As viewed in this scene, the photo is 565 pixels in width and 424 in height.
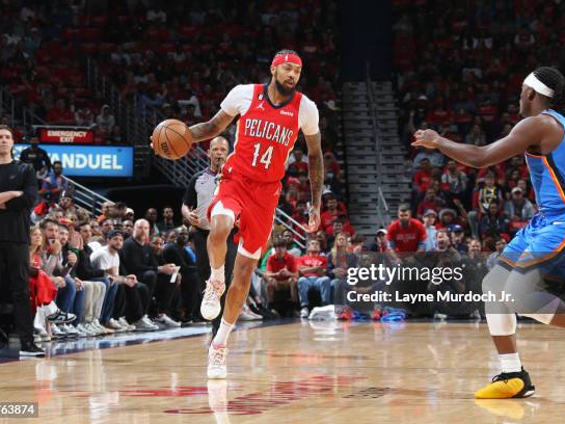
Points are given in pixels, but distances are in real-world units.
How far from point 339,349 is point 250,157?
3259mm

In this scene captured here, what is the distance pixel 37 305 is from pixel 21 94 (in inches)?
466

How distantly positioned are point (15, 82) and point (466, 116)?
989 centimetres

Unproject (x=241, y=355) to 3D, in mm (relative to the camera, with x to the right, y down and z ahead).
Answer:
(-364, 1275, 8998)

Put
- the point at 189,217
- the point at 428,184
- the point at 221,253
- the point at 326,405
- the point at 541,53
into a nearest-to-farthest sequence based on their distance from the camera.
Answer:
1. the point at 326,405
2. the point at 221,253
3. the point at 189,217
4. the point at 428,184
5. the point at 541,53

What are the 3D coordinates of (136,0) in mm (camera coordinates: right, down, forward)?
(-3702, -5362, 25747)

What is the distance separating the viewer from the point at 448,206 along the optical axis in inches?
732

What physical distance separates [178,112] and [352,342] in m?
12.4

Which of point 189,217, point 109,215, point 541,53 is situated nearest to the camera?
point 189,217

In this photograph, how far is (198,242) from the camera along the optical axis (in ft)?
29.4

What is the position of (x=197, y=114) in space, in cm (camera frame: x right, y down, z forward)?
(-183, -210, 2199)

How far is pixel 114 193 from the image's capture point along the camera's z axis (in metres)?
19.2

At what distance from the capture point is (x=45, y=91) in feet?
70.3

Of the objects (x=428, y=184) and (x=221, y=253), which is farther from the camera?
(x=428, y=184)

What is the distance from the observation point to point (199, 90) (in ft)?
76.4

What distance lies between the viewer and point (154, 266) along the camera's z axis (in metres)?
13.3

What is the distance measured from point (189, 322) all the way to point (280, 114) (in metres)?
7.75

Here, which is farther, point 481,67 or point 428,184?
point 481,67

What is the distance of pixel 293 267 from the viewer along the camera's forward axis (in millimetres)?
16298

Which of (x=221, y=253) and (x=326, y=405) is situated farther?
(x=221, y=253)

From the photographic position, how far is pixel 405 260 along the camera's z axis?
15377mm

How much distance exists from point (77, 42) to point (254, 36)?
4.41m

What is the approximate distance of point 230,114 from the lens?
716 cm
